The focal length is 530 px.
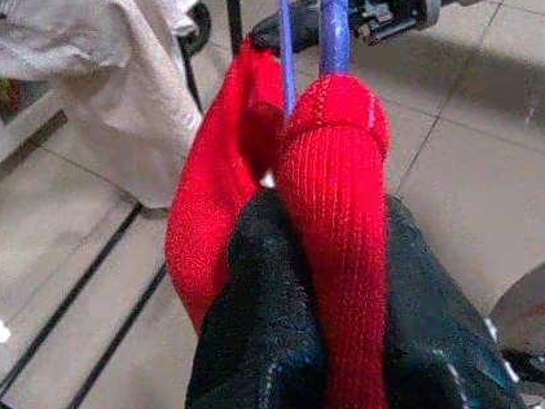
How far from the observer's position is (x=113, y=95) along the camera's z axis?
0.67 m

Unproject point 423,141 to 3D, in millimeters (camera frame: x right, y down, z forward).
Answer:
(340, -141, 1169)

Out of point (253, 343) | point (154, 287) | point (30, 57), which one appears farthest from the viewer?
point (154, 287)

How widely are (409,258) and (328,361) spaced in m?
0.02

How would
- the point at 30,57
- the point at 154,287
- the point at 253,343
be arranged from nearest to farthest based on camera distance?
the point at 253,343
the point at 30,57
the point at 154,287

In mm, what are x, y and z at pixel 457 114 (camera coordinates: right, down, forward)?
(431, -209, 1205)

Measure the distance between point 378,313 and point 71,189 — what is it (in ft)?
3.86

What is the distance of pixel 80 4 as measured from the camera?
522 mm

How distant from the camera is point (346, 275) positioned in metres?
0.06

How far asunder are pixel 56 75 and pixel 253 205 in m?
0.59

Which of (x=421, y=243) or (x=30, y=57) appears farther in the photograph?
(x=30, y=57)

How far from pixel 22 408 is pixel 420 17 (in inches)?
35.43

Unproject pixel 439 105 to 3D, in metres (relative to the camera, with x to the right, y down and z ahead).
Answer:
(0.395, -0.234, 1.226)

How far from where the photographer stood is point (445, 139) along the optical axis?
1170mm

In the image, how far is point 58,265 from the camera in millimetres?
1046

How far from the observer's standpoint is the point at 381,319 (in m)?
0.06

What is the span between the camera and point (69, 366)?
92.9 cm

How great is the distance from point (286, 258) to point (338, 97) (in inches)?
0.94

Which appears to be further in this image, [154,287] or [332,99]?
[154,287]

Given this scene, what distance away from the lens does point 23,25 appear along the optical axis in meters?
0.53

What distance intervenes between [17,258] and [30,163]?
0.24 meters

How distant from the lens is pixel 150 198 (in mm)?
965

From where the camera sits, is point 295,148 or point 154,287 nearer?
point 295,148
